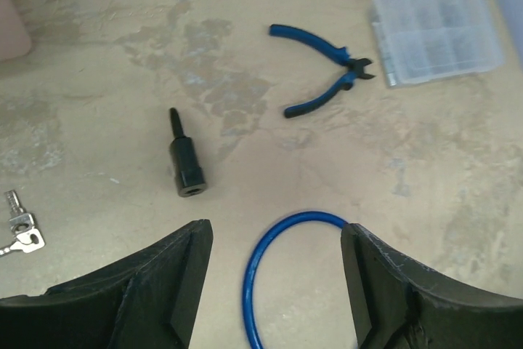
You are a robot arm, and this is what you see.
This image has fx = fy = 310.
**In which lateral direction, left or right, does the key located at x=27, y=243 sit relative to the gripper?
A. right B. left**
B

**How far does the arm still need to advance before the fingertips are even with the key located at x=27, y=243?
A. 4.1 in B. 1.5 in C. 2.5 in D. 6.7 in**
C

